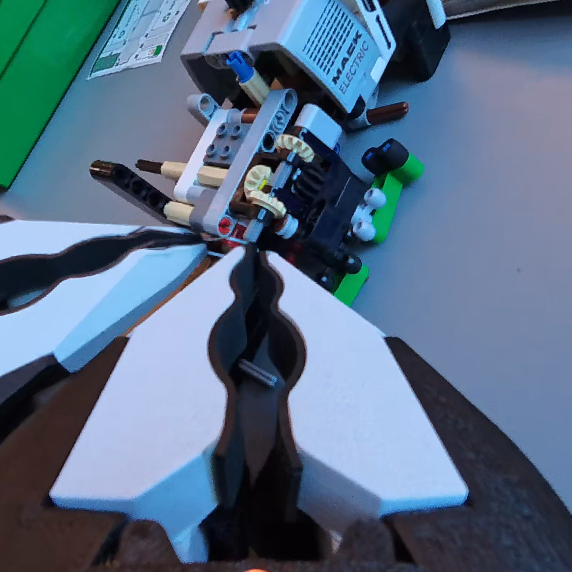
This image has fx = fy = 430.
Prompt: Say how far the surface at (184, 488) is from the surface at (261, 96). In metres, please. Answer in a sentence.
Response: The direct distance between the surface at (184, 488) and the surface at (261, 96) works out to 0.125 metres.

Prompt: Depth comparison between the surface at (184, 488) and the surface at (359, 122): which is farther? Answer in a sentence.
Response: When the surface at (184, 488) and the surface at (359, 122) are compared by camera distance, the farther is the surface at (359, 122).

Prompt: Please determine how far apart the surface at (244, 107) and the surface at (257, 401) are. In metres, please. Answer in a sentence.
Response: The direct distance between the surface at (244, 107) and the surface at (257, 401) works out to 0.109 metres.

